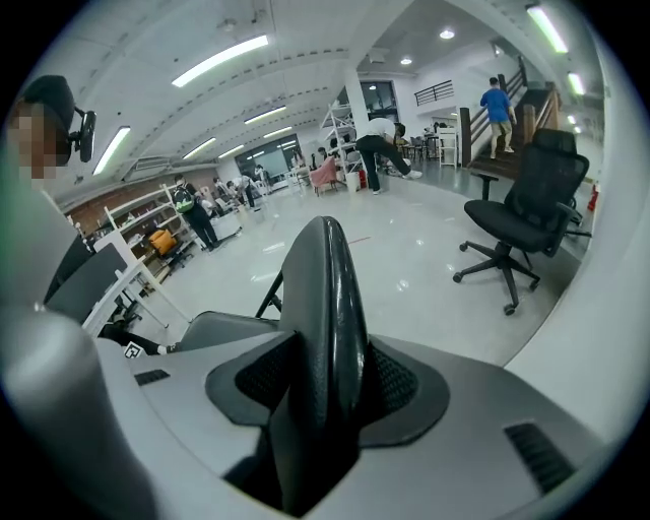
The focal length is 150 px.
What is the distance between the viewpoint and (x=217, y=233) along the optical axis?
275.9 centimetres

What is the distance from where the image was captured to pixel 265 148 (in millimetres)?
4061

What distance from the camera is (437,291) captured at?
84.3cm

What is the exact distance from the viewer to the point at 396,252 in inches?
49.39

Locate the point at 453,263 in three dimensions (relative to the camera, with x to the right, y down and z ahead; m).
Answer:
(0.944, 0.046, 0.967)

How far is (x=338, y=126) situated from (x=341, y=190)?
5.009ft

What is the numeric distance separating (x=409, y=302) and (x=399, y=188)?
2207mm

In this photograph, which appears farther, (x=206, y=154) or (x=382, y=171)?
(x=206, y=154)

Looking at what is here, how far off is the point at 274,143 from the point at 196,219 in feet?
11.389

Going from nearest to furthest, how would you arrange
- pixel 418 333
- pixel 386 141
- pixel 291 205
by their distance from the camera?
pixel 418 333
pixel 386 141
pixel 291 205

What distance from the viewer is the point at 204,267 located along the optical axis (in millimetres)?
2083

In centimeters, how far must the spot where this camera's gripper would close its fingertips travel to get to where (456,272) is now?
113.0

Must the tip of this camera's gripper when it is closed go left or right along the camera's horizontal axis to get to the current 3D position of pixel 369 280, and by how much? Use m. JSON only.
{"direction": "right", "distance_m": 0.304}

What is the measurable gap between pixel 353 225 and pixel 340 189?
232.8cm

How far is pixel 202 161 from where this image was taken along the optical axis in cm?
377.9

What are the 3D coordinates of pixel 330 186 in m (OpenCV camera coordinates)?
(0.061, -2.098, 4.266)

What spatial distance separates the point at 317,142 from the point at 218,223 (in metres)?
3.759

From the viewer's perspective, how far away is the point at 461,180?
5.371ft

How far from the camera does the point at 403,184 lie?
2.194 meters

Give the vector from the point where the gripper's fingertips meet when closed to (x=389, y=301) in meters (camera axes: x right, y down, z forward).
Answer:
(0.390, 0.222, 0.798)

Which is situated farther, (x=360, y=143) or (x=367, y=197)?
(x=367, y=197)

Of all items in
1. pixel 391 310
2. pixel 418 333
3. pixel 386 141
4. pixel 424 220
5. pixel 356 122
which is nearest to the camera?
pixel 418 333

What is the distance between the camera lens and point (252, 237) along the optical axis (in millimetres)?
2510

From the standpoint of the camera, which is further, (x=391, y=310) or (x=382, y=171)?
(x=382, y=171)

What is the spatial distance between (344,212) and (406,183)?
3.610 ft

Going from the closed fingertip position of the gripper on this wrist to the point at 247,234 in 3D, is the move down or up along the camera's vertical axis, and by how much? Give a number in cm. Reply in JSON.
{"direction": "up", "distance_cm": 50.3}

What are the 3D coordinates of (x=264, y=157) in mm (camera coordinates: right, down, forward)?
(-2057, -3206, 4204)
